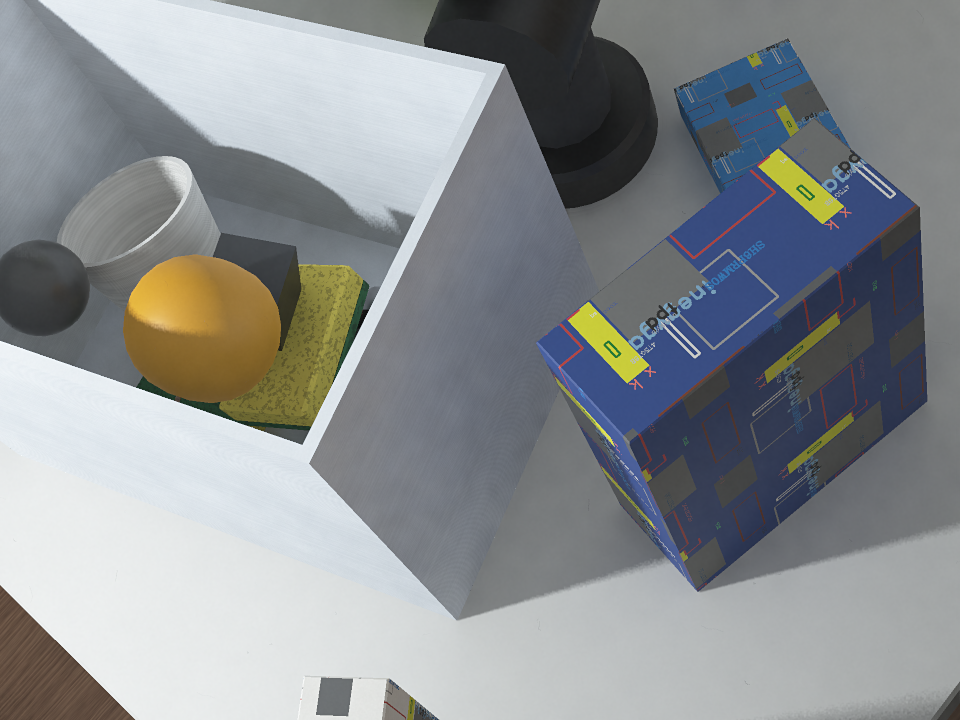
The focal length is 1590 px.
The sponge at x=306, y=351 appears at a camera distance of 84.2 centimeters.
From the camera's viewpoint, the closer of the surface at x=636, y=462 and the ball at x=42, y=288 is the surface at x=636, y=462.
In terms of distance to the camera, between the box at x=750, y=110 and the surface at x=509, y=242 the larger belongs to the box at x=750, y=110.
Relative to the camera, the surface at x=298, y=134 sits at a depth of 85.1 centimeters.
